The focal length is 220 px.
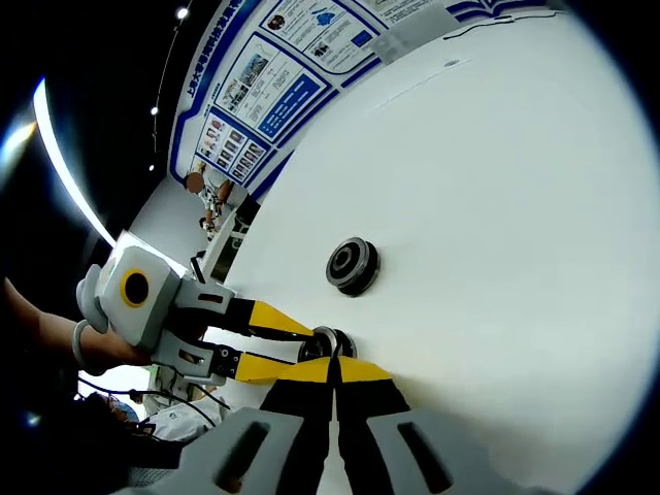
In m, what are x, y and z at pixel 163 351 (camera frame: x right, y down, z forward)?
(-0.137, 0.077, 0.122)

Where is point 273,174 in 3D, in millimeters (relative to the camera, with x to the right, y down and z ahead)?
(-902, -1200, 3029)

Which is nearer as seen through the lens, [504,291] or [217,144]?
[504,291]

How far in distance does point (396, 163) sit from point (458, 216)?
4.67 inches

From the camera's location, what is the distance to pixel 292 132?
2.332 m

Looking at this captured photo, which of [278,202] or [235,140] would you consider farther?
[235,140]

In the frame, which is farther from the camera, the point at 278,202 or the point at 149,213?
the point at 149,213

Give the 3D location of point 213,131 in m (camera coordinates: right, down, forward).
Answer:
(-1.724, -1.774, 2.423)

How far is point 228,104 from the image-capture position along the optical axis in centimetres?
201.7

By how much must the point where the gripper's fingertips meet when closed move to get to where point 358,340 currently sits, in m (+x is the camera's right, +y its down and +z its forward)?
(0.013, -0.003, 0.016)

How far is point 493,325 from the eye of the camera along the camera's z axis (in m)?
0.081

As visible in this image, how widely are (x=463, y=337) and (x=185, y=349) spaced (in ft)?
0.605

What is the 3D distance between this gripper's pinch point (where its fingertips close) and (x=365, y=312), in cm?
3.7

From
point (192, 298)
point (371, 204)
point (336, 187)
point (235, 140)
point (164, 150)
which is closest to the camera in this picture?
point (192, 298)

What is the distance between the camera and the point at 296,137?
7.838ft

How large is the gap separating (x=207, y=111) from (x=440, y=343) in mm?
3339

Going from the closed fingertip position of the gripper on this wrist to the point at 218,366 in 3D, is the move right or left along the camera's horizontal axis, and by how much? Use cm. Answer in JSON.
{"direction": "left", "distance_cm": 8.5}

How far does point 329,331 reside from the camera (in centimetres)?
13.9

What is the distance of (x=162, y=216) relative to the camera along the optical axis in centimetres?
334.7

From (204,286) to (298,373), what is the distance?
124 mm

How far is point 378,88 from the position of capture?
49.4 centimetres

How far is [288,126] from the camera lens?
2.260 metres

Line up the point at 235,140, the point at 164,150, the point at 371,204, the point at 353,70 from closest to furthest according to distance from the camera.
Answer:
the point at 371,204 < the point at 353,70 < the point at 235,140 < the point at 164,150

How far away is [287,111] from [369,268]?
2.594m

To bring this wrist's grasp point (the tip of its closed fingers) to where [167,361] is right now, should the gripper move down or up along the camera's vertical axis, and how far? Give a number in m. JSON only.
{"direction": "down", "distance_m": 0.021}

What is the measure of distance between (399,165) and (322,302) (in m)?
0.161

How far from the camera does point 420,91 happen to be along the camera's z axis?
0.280 metres
